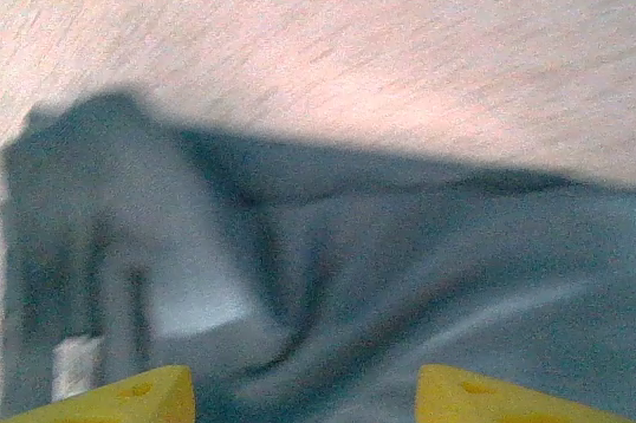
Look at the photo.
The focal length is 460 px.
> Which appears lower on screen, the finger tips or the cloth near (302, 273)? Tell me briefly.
In the photo, the finger tips appear lower than the cloth near (302, 273).
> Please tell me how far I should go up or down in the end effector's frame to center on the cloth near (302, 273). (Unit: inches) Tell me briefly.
You'd move 1.4 inches down.
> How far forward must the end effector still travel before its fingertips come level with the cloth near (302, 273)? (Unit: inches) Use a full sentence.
Depth-wise, along the approach, the cloth near (302, 273) lies in front of the fingers by 3.9 inches.
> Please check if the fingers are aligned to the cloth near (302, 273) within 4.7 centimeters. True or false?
true
